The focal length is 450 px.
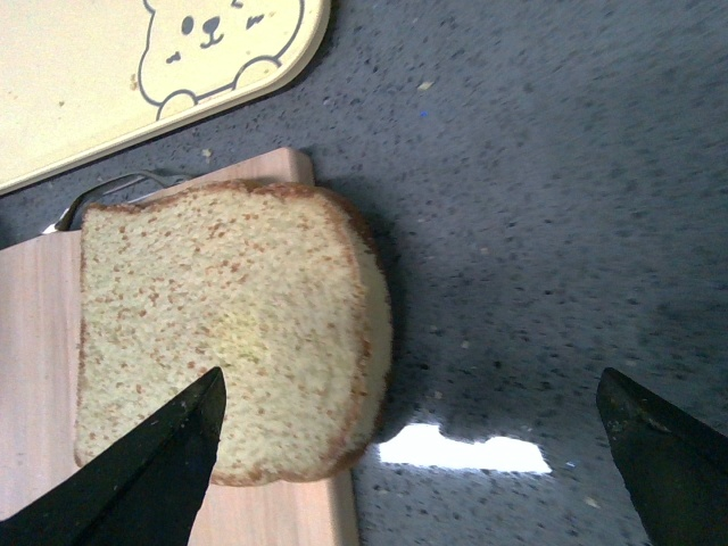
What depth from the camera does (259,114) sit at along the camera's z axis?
0.201 m

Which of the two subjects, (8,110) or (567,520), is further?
(8,110)

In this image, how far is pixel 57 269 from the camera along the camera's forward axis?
0.764 ft

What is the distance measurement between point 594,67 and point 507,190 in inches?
1.80

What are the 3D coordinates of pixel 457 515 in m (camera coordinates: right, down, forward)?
(0.031, 0.078, 0.148)

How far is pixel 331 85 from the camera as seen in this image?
0.608 feet

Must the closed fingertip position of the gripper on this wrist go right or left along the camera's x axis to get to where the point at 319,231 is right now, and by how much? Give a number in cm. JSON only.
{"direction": "left", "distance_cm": 2.2}

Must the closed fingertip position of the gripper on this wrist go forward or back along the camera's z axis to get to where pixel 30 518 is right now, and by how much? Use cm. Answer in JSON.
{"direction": "back", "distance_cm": 4.0}

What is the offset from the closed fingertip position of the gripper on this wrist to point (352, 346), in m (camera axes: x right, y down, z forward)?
(-0.012, -0.002, 0.034)

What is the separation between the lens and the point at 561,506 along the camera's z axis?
134 millimetres

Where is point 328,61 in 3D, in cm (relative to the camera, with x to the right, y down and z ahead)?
(-1.5, -9.0, 18.7)

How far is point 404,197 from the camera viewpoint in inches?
6.57

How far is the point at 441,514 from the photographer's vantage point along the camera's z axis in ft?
0.492

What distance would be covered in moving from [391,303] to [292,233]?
44 millimetres

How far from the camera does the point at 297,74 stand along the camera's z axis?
0.629 ft

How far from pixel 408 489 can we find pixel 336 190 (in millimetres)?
114

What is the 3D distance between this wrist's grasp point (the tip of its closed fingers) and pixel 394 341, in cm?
6.3

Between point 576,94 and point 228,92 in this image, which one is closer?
point 576,94

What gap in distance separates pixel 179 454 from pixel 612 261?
0.413 ft

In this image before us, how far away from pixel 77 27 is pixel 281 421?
272 millimetres

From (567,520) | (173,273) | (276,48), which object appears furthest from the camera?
(276,48)

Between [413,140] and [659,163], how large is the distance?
79 mm

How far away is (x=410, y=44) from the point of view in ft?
0.562

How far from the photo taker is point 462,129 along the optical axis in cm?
15.9

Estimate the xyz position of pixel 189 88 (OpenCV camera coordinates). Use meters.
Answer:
(-0.085, -0.093, 0.219)

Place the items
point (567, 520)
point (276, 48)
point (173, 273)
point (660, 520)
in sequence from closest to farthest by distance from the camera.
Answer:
point (660, 520)
point (567, 520)
point (173, 273)
point (276, 48)

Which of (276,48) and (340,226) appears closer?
(340,226)
